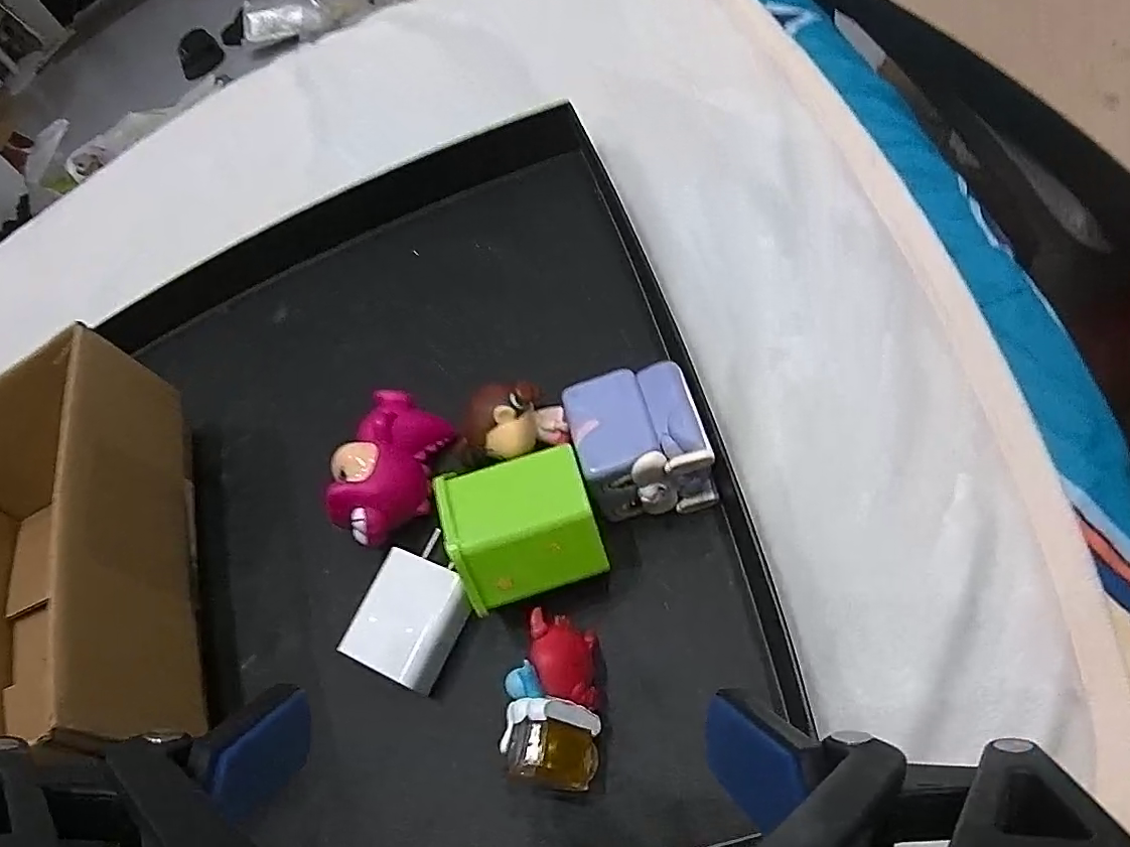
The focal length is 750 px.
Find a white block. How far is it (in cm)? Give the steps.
Pixel: (404, 632)
Opposite edges: (371, 582), (463, 630)
Apparent size = sqrt((463 - 371)^2 + (630 - 582)^2) = 104 px
True size ≈ 4.0 cm
Depth = focal length * true size / apparent size = 750 * 4.0 / 104 = 28.8 cm
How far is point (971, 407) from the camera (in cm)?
24.6
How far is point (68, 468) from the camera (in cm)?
25.7
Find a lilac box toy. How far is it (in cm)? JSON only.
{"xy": [639, 436], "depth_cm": 25.1}
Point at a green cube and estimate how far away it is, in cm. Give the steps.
Pixel: (524, 527)
Opposite edges: (445, 550), (591, 504)
Apparent size = sqrt((591 - 445)^2 + (550 - 504)^2) = 153 px
True size ≈ 5.0 cm
Depth = focal length * true size / apparent size = 750 * 5.0 / 153 = 24.5 cm
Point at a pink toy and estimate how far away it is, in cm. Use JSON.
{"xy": [382, 466], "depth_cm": 29.3}
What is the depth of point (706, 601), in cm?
26.5
